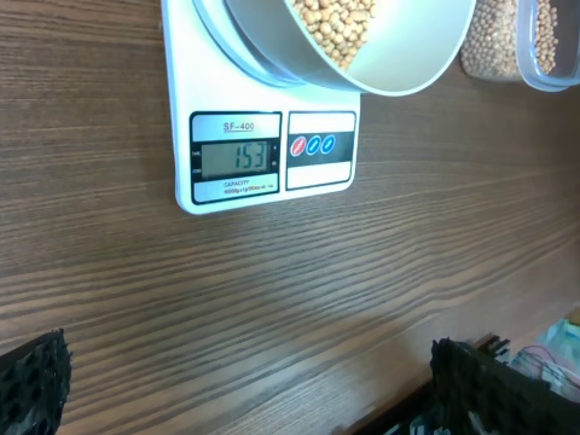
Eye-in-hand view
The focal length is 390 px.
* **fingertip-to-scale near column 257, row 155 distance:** 17.7 cm
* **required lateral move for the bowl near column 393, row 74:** right
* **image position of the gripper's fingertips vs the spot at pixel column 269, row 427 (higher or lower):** higher
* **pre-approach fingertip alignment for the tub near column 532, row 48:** right: 24.2 cm; up: 5.6 cm
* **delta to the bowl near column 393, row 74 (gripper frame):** right: 7.7 cm; up: 4.8 cm; forward: 16.8 cm
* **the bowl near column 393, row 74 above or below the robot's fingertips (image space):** above
